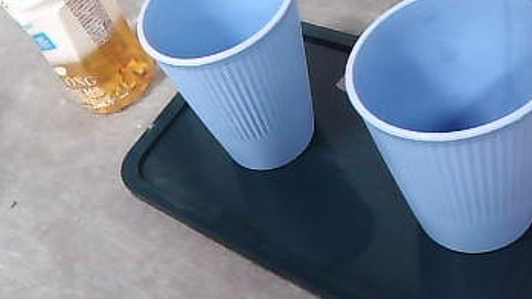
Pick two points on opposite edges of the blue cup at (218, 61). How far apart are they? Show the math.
Real span ~ 7.4 cm
Edges: (164, 69), (304, 49)
Apparent span = sqrt((304 - 164)**2 + (69 - 49)**2) = 141 px
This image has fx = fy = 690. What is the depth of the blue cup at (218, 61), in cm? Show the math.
Depth = focal length * real span / apparent span = 690 * 7.4 / 141 = 36.2 cm
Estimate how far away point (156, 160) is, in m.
0.445
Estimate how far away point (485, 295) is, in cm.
32.1
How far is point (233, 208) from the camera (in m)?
0.402
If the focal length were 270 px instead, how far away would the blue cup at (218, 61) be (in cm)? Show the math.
Depth = focal length * real span / apparent span = 270 * 7.4 / 141 = 14.2 cm
